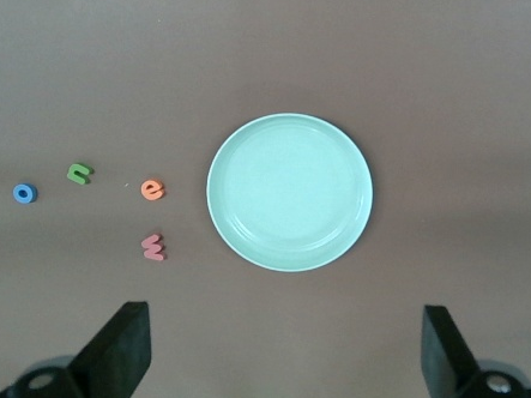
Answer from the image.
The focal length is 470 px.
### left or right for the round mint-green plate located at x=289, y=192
left

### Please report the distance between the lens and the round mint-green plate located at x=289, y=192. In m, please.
0.58

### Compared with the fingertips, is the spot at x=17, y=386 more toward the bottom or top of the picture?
bottom

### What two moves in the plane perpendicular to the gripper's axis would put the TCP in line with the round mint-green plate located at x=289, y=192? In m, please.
left 0.02, down 0.04

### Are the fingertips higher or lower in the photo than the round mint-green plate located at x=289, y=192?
lower

